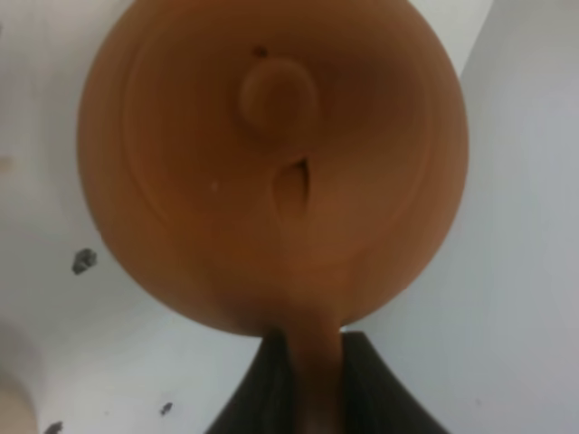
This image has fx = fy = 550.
Compute the depth of point x=317, y=358 in camera coordinates.
Answer: 0.102 m
Need depth of point x=312, y=356 from the camera.
Answer: 0.102 m
Is point x=13, y=114 at less than 0.31 m from the camera?
Answer: Yes
Order point x=41, y=57 and point x=502, y=181 by distance to the camera: which is closest?
Answer: Point x=41, y=57
